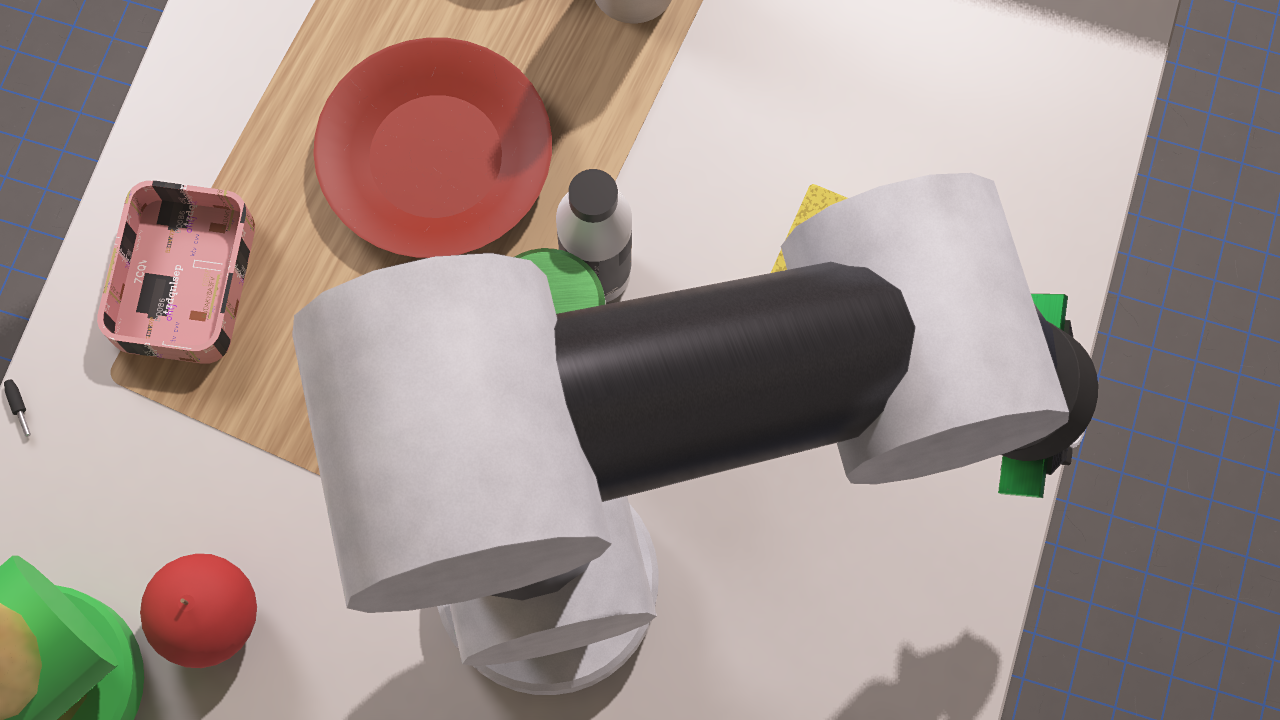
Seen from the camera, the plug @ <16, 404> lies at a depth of 45.0 inches.
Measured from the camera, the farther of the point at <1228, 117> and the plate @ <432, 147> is the point at <1228, 117>.
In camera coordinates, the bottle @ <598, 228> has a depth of 41.8 inches.
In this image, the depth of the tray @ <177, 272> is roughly 46.3 inches.
